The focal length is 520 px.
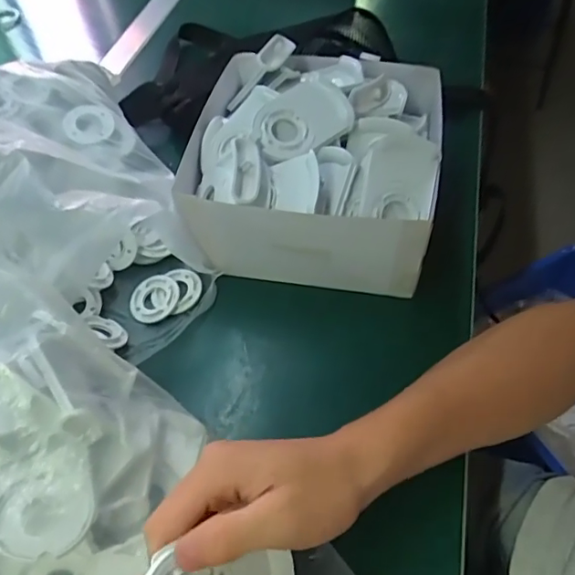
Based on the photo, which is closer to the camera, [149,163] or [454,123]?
[149,163]

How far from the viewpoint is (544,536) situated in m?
0.454

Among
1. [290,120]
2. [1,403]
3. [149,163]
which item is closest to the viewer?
[1,403]

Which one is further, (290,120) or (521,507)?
(521,507)

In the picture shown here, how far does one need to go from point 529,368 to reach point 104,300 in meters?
0.336

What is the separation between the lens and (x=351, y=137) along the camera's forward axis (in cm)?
44.6

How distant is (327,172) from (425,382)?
0.620 feet

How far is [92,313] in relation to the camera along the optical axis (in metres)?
0.436

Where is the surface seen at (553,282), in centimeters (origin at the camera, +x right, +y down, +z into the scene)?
(61.4, -1.2, 120.5)

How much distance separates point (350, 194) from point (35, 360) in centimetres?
25.3

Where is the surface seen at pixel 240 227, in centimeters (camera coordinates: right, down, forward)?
(-3.7, -4.6, 40.6)

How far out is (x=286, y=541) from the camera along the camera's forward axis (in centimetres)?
24.4

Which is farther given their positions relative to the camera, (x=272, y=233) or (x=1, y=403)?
(x=272, y=233)

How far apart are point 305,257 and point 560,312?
192mm

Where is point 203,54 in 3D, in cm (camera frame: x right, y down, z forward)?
(-11.2, -31.2, 69.8)

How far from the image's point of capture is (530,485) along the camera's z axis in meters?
0.497

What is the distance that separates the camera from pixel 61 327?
33.6 cm

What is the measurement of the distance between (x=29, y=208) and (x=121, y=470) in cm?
19.4

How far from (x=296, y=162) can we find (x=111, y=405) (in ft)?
0.737

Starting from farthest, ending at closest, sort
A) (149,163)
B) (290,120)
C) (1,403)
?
(149,163) → (290,120) → (1,403)

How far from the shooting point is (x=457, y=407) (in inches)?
12.40

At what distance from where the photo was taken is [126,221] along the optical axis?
0.367 meters

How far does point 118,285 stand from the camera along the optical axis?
465mm
